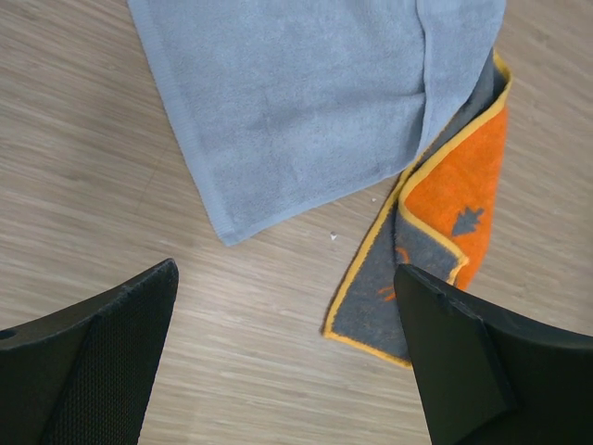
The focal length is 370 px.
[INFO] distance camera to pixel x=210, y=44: 28.9cm.
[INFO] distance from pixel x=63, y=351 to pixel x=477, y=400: 9.2cm.
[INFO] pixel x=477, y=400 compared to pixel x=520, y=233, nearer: Pixel x=477, y=400.
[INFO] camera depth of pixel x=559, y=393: 6.0cm.
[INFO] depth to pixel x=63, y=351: 7.3cm.
